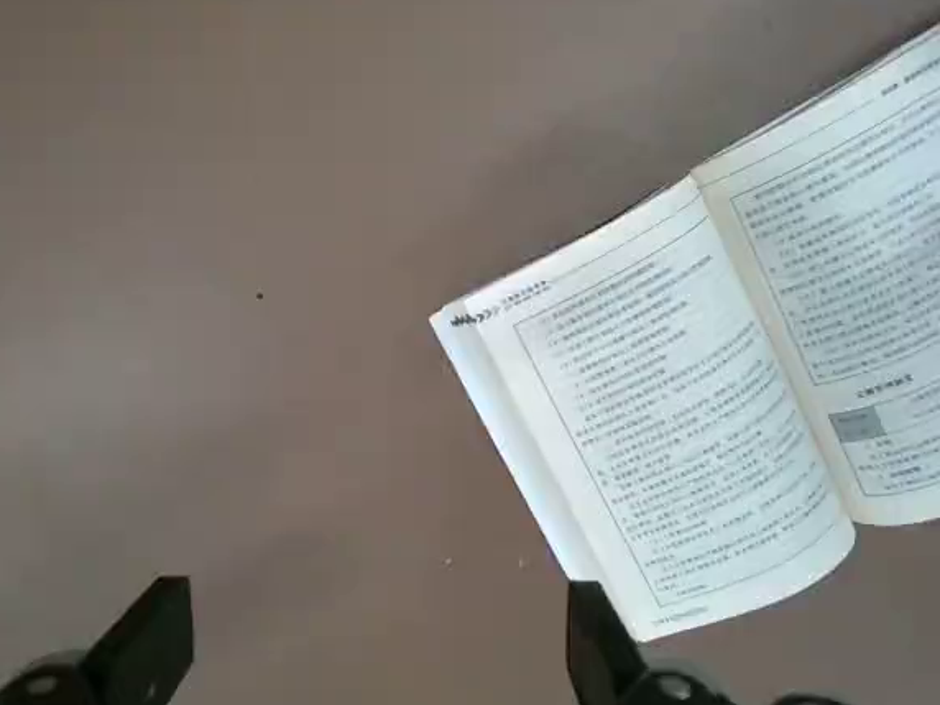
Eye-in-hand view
Question: If the end effector should aim straight at the book at pixel 704,385, what in-plane move is needed?
Answer: You'd go 0.158 m right and 0.026 m up.

Question: Along the gripper's pointing direction, how far is the fingertip plane from the book at pixel 704,385?
Answer: Estimated 0.189 m.

